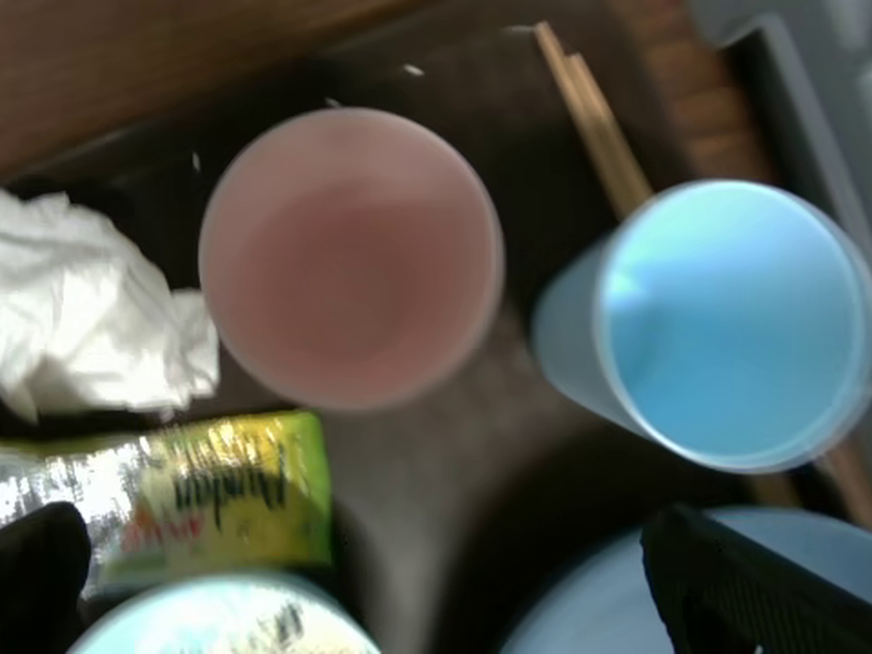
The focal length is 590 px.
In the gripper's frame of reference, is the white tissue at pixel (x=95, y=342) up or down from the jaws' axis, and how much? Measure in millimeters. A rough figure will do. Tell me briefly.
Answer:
Move 22 millimeters down.
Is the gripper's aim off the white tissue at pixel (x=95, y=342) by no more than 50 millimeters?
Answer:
no
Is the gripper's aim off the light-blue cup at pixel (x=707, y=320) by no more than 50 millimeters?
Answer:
no
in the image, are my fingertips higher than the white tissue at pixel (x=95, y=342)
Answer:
No.
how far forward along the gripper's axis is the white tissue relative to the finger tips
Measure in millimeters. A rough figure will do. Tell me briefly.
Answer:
109 millimeters more.
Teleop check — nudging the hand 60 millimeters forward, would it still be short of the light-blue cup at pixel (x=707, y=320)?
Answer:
yes
